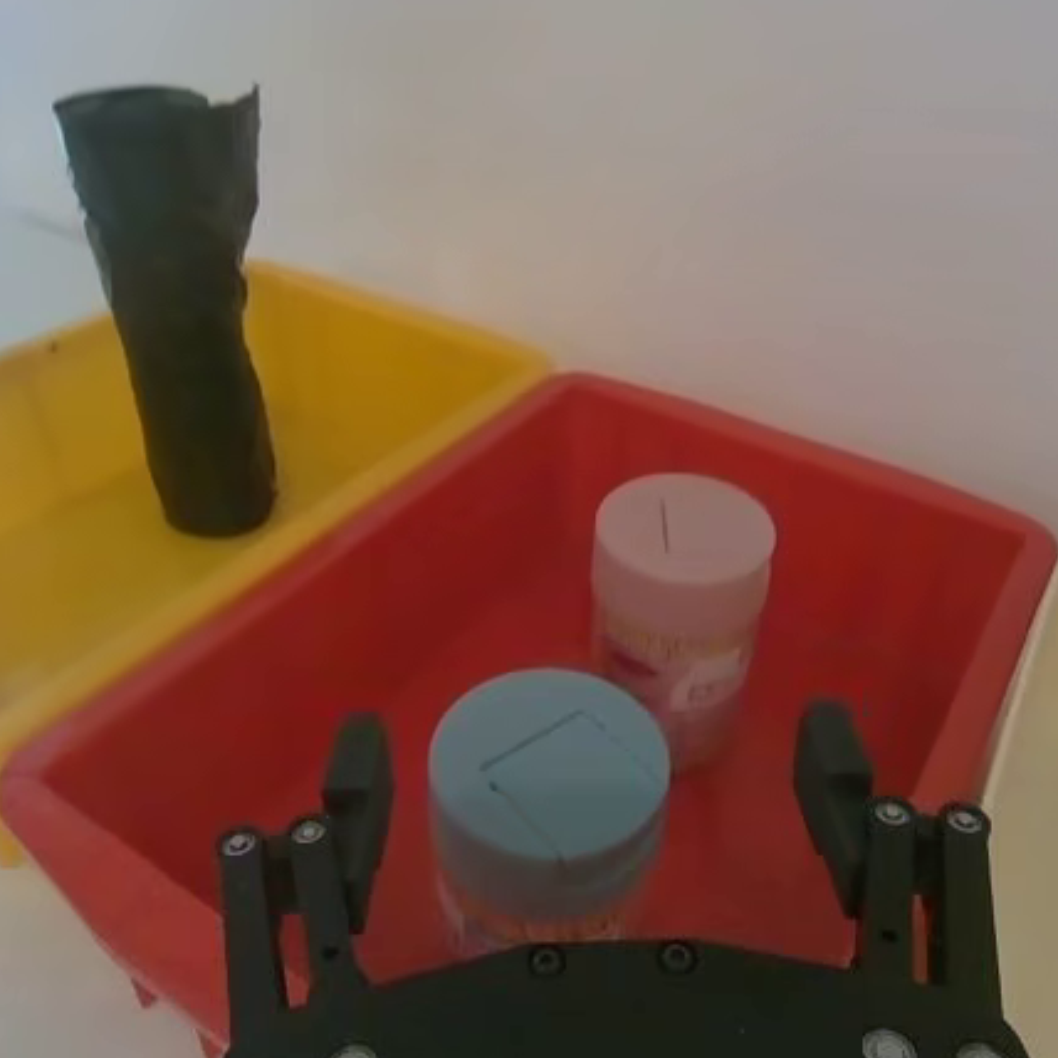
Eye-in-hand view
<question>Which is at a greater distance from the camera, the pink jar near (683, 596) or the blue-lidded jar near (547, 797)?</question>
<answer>The pink jar is the farther one.</answer>
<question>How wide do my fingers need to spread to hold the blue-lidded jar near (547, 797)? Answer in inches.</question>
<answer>Best guess: 1.7 inches.</answer>
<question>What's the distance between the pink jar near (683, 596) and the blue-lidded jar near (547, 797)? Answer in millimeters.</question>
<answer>It's about 67 millimeters.</answer>
